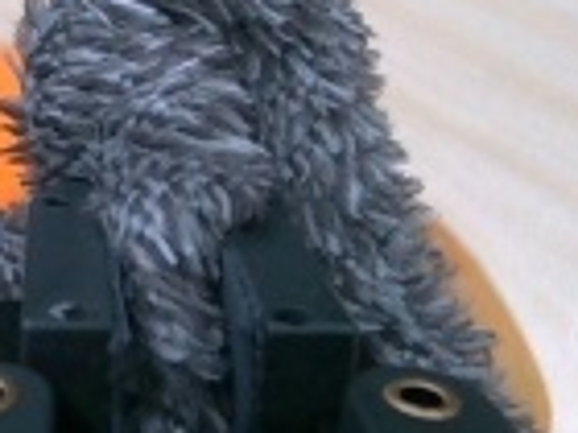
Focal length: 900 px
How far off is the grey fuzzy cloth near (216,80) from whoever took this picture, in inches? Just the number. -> 3.8
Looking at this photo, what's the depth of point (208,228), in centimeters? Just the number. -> 8.9
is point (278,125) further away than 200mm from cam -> Nope.
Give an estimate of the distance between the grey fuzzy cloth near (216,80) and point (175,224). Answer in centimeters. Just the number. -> 1.8
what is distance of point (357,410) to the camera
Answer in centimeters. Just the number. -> 7.1
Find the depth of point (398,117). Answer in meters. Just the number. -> 0.291
